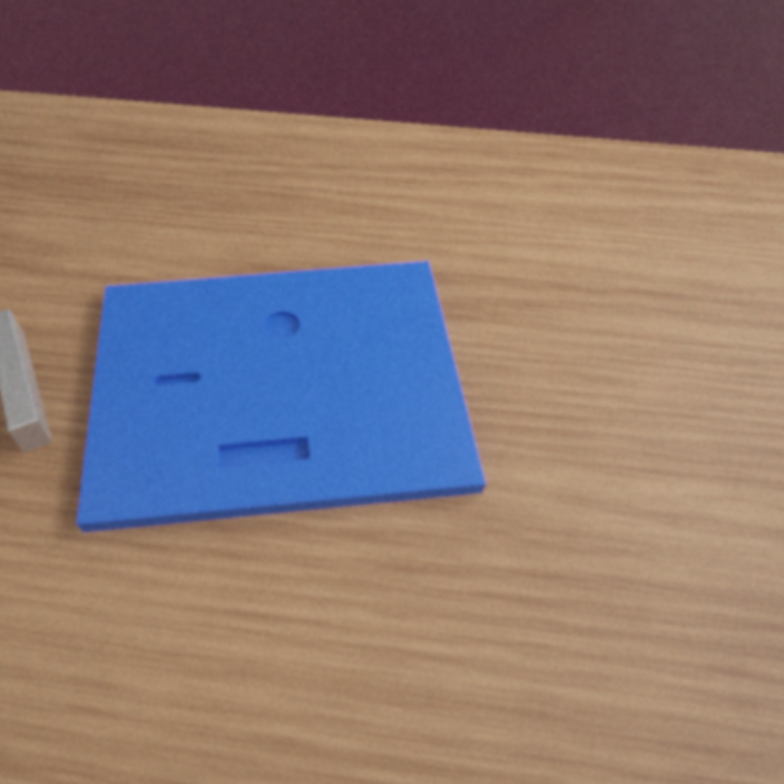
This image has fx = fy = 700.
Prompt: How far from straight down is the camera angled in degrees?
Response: 36

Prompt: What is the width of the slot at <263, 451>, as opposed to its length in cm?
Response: 1.0

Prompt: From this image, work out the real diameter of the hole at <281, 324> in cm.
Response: 1.6

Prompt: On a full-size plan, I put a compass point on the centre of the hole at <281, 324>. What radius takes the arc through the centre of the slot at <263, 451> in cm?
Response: 6.5

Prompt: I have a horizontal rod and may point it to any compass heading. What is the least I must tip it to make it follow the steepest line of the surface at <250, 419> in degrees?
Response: 0

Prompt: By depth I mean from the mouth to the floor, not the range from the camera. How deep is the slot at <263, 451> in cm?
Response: 0.5

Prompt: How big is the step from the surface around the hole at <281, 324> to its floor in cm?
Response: 0.3

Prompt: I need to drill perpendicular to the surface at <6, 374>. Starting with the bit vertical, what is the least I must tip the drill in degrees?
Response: 1

